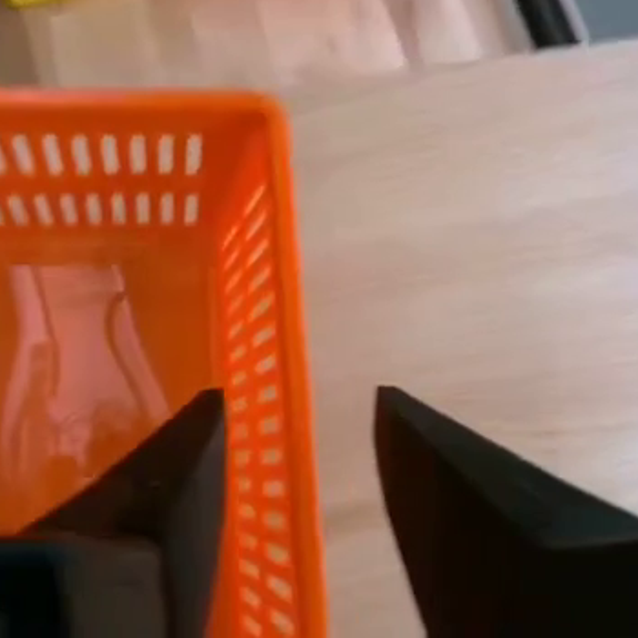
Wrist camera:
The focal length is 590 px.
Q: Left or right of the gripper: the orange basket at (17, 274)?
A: left
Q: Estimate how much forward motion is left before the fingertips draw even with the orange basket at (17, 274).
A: 62 millimetres
